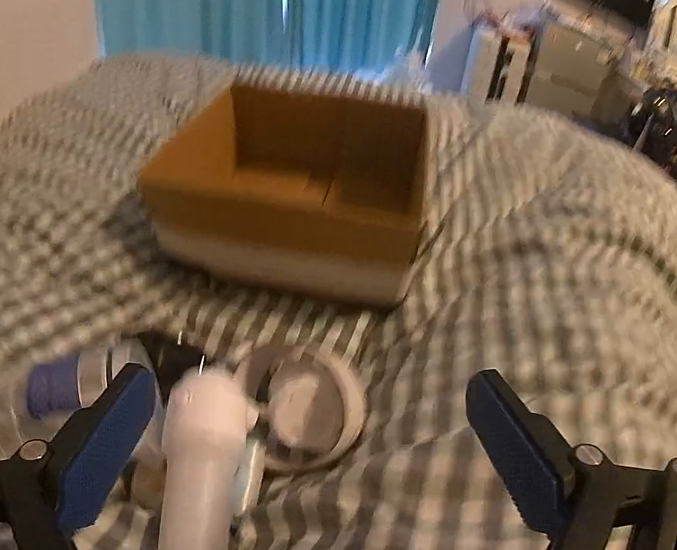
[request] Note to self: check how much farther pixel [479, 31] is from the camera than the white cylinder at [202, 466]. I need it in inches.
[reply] About 56.5 in
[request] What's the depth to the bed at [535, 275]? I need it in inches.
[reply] About 10.5 in
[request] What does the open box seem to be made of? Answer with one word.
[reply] Cardboard
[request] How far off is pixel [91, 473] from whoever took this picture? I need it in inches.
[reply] About 2.5 in
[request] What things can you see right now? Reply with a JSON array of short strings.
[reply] ["open box", "checkered bedspread", "curtains", "white cylindrical object", "roll of tape", "clear container with a purple band", "gripper fingers"]
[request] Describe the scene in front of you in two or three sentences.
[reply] An empty, open box sits on a bed with a checkered cover, and a small group of objects, including a white cylindrical one, lies closer to me. My two gripper fingers are visible at the bottom left and right. Behind the bed there are blue curtains and a cluttered area with some furniture.
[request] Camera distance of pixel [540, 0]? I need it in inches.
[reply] About 62.4 in
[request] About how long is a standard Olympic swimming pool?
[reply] 50 metres
